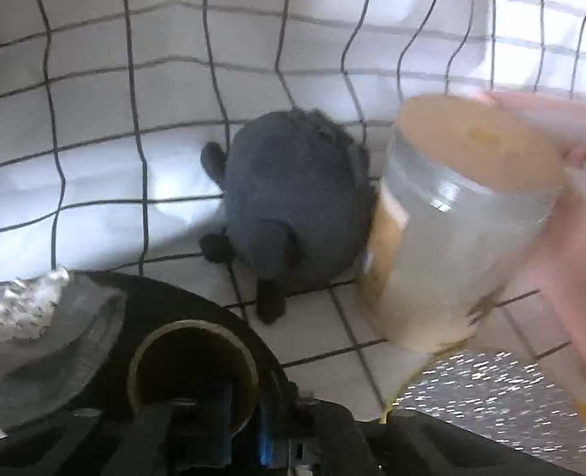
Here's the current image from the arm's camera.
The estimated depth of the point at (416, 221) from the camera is 0.164 m.
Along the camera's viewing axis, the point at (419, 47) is 0.278 m out.
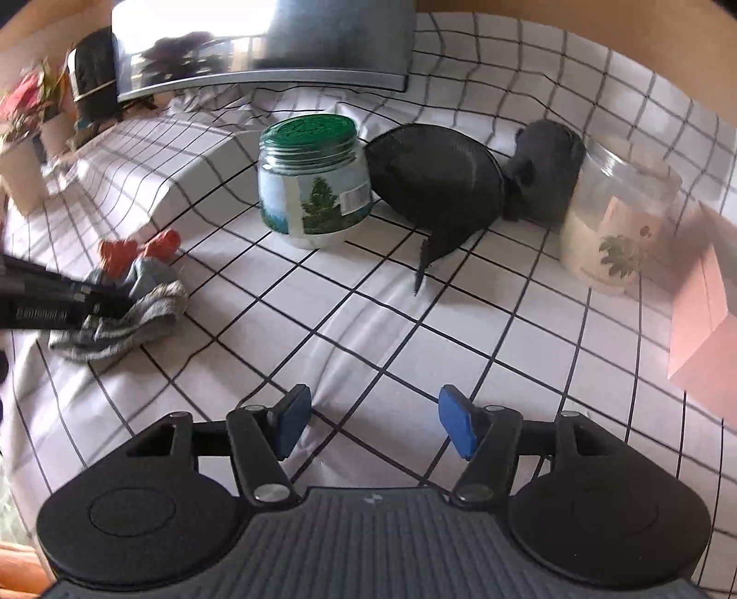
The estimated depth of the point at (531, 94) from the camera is 0.271 m.
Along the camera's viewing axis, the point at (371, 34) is 0.235 m out.
